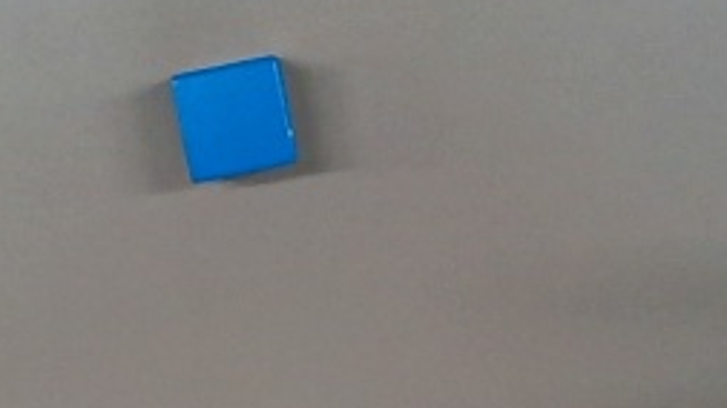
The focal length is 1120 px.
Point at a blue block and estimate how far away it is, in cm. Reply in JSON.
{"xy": [231, 104], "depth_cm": 48.9}
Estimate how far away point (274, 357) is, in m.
0.590
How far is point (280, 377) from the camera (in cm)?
59.2
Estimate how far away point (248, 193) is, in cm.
56.8
